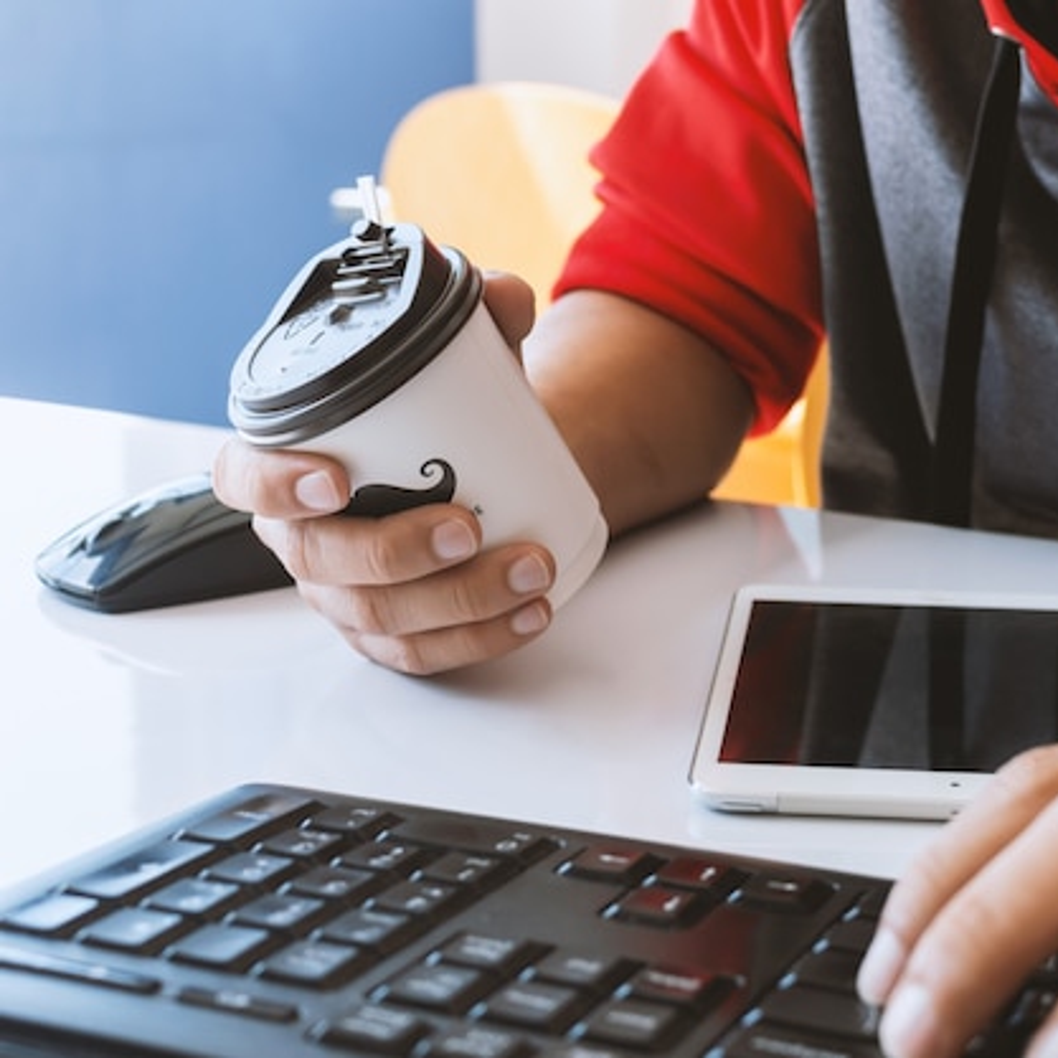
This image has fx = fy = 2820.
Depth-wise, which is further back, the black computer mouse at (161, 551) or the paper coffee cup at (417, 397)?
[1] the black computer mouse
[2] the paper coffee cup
1
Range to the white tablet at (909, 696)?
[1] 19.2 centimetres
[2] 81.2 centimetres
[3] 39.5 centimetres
2
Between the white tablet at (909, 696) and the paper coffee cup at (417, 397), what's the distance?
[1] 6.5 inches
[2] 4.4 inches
1
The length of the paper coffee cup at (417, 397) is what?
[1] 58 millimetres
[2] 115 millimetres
2
